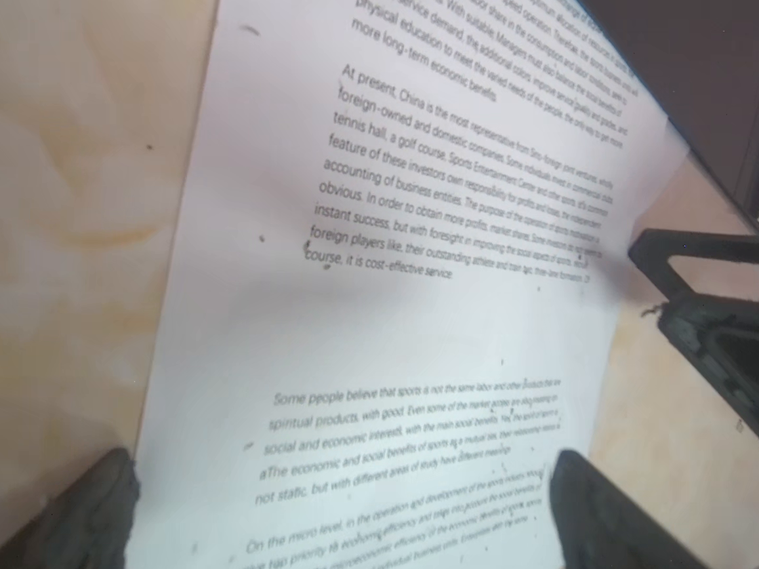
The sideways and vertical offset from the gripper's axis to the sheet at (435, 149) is 30 mm to the right and 47 mm up.
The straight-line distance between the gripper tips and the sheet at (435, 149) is 86 mm.
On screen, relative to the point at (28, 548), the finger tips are higher.
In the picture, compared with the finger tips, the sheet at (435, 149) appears higher.
